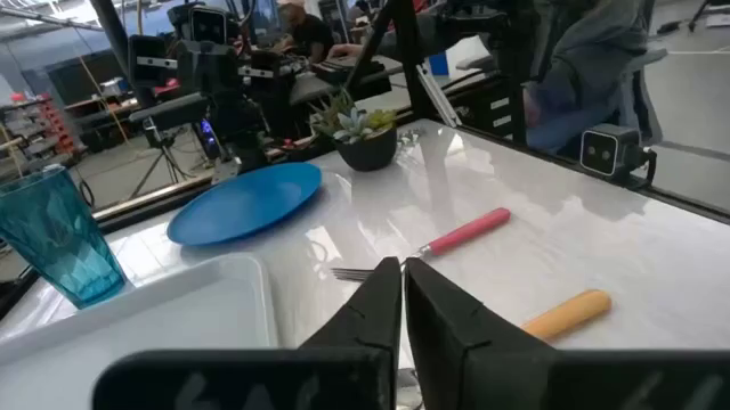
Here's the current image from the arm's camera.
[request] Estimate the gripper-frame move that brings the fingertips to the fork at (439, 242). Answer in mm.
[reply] 53 millimeters right, 85 millimeters down, 203 millimeters forward
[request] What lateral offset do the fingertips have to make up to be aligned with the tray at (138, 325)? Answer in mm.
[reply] 225 millimeters left
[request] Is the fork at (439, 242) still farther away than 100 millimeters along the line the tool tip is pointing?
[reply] yes
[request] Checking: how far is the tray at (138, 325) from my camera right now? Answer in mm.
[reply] 341 millimeters
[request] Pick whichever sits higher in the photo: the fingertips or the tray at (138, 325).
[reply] the fingertips
